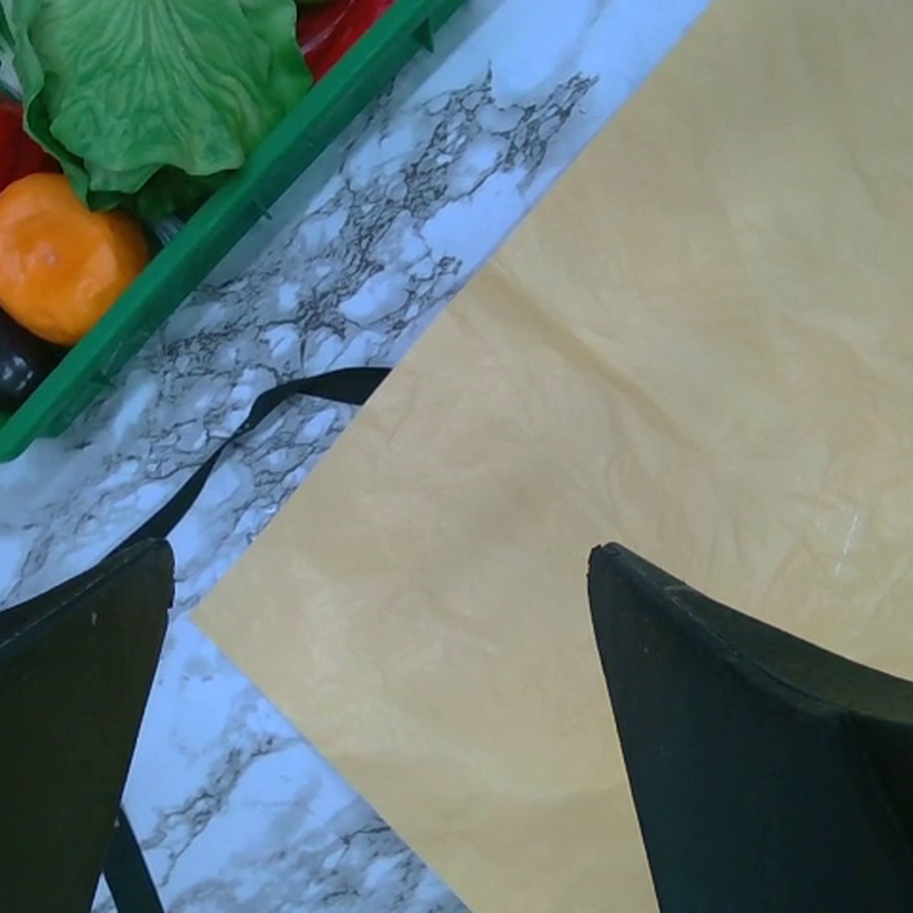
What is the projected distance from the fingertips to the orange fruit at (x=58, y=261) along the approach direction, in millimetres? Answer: 223
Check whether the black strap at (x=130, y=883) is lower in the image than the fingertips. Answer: yes
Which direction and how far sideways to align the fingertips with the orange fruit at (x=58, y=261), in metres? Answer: left by 0.162
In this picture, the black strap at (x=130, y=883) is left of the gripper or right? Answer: left
